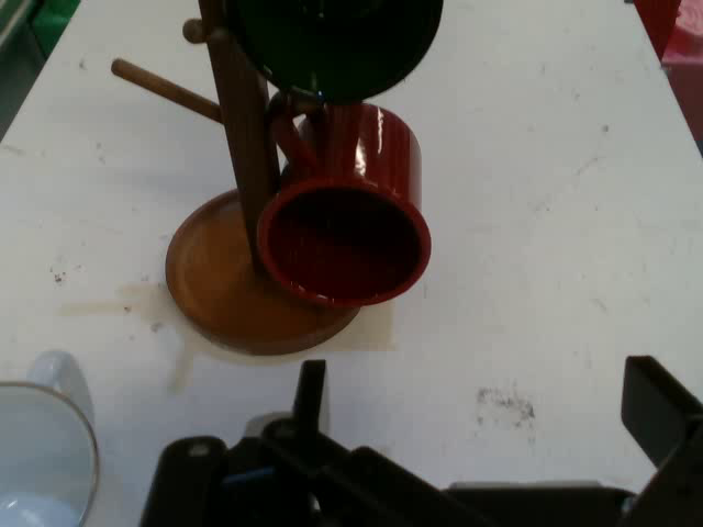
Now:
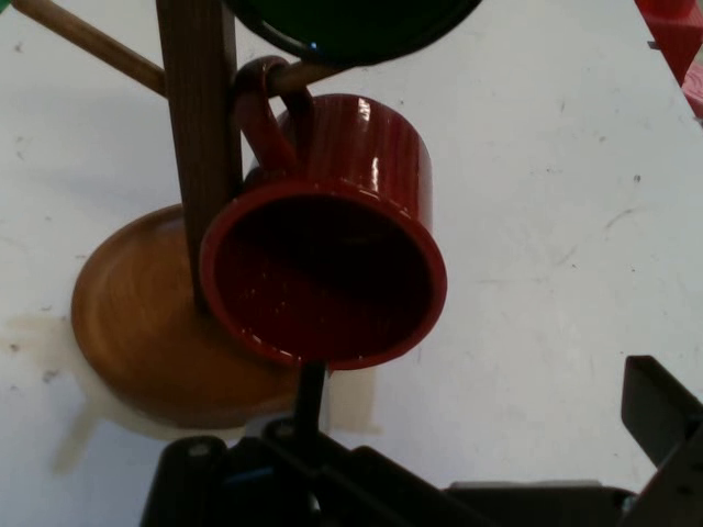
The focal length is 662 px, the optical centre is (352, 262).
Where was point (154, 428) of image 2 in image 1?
[235, 357]
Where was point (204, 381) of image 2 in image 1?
[267, 321]
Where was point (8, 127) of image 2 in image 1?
[88, 137]
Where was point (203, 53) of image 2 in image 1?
[247, 96]
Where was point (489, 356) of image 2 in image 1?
[479, 286]
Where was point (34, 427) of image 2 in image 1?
[151, 363]
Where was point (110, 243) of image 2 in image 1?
[185, 225]
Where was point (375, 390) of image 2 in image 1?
[392, 316]
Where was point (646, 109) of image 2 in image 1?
[617, 64]
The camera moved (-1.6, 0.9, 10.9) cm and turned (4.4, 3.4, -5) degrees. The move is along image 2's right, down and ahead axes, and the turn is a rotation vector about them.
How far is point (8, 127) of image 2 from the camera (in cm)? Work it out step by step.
In image 1: (88, 137)
Lens distortion: small
Without the rotation = (88, 137) rotated by (-4.4, -3.4, 5) degrees = (55, 162)
Disparity in x = 55 - 8 = 47 px
Pixels from centre = 55 - 352 = -297 px
Depth = (focal length * move right - pixels from centre * move ahead) / disparity = (662 * (-1.6) - (-297) * 10.9) / 47 = (-1059.2 - (-3237.3)) / 47 = 2178.1 / 47 = 46.3 cm
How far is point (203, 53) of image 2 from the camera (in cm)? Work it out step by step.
In image 1: (247, 96)
Lens distortion: small
Without the rotation = (247, 96) rotated by (-4.4, -3.4, 5) degrees = (221, 138)
Disparity in y = 138 - 53 = 85 px
Pixels from centre = 138 - 262 = -124 px
Depth = (focal length * move down - pixels from centre * move ahead) / disparity = (662 * 0.9 - (-124) * 10.9) / 85 = (595.8 - (-1351.6)) / 85 = 1947.4 / 85 = 22.9 cm
